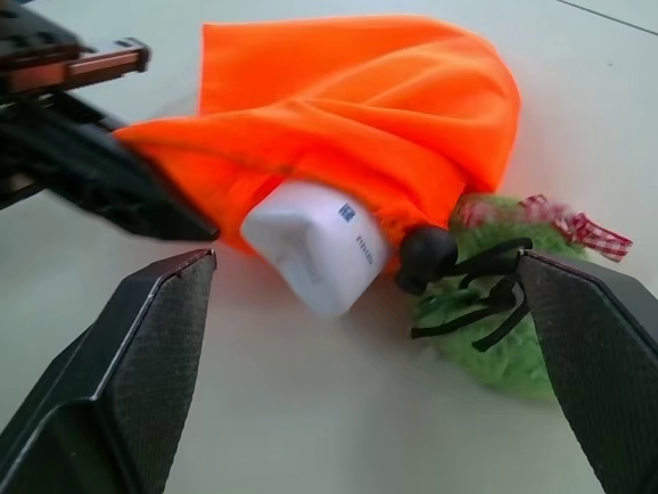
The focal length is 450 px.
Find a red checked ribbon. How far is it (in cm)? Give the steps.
Pixel: (536, 211)
Edge pixels: (469, 202), (632, 241)
Size in the image = √((632 - 469)² + (241 - 202)²) = 168 px
Real size ≈ 5.3 cm
Depth = focal length × real size / size in the image = 450 × 5.3 / 168 = 14.2 cm
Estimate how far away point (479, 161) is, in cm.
15.3
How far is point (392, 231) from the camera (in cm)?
13.7
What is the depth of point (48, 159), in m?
0.138
